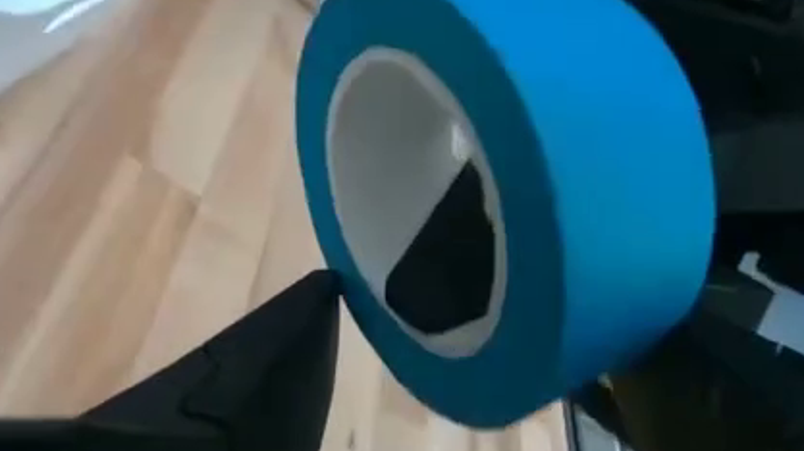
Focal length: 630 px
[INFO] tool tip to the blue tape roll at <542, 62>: 55 millimeters
